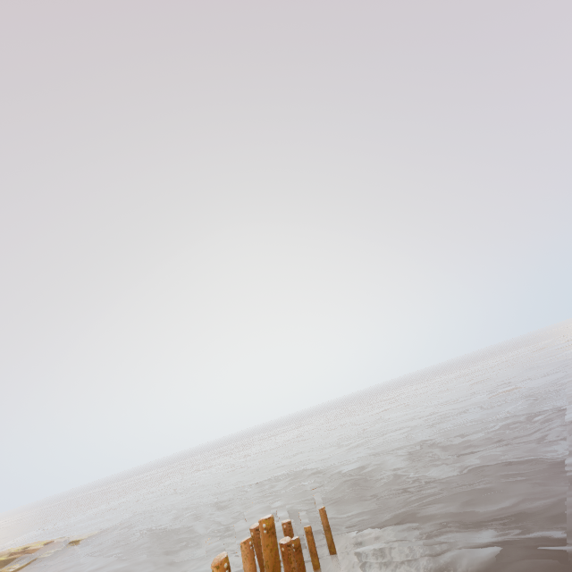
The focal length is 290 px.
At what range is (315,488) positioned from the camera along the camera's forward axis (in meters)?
17.4

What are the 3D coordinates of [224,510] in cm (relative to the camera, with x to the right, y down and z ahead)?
(-416, 1529, 1945)

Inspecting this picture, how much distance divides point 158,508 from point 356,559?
94.3 ft

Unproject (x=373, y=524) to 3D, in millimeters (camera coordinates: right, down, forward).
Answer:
(3204, 8758, 10516)

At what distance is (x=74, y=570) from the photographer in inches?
688

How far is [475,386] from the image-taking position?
39625mm

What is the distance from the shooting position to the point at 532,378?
30.4m

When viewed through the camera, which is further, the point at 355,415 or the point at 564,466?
the point at 355,415

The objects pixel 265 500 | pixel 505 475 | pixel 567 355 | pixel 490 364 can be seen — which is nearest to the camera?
pixel 505 475

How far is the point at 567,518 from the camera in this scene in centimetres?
732

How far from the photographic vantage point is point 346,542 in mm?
9898

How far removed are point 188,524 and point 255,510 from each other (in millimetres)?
5807

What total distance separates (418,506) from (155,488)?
55.5 m

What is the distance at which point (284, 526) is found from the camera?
650 centimetres

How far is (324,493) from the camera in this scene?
15844 mm

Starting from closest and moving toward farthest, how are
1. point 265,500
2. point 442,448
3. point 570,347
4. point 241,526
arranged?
1. point 241,526
2. point 442,448
3. point 265,500
4. point 570,347

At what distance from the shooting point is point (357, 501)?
13102mm

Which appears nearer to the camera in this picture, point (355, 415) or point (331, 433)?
point (331, 433)

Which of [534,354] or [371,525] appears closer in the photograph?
[371,525]

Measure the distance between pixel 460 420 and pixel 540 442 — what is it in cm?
1047

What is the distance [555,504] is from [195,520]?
20.5 metres

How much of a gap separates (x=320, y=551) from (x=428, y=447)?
37.1 feet

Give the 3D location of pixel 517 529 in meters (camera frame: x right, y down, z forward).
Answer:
(6.12, 6.43, 7.55)
